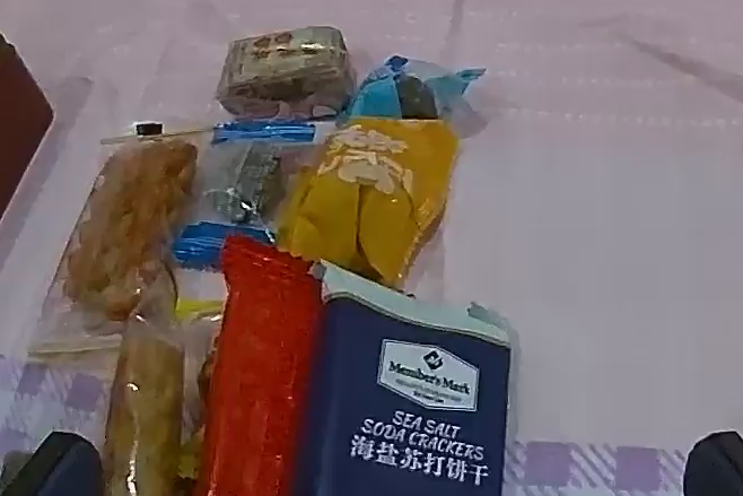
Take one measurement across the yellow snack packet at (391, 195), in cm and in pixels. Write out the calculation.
Actual size ≈ 4.5 cm
Edge pixels: (310, 169), (441, 212)
Size in pixels = sqrt((441 - 310)^2 + (212 - 169)^2) = 138 px
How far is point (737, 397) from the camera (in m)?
0.184
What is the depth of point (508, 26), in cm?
28.8
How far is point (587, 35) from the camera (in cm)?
27.8
